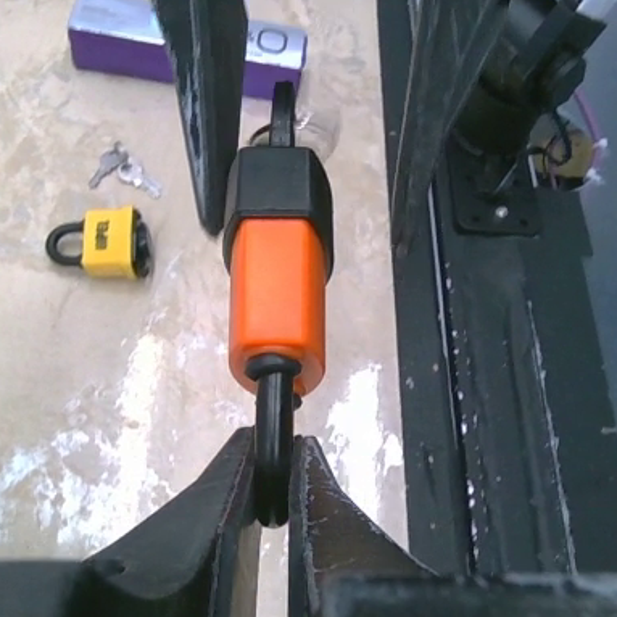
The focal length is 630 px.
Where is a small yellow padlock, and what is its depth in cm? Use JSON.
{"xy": [116, 236], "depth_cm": 42.1}
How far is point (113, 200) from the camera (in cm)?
46.7
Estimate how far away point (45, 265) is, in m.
0.437
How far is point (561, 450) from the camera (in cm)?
42.1
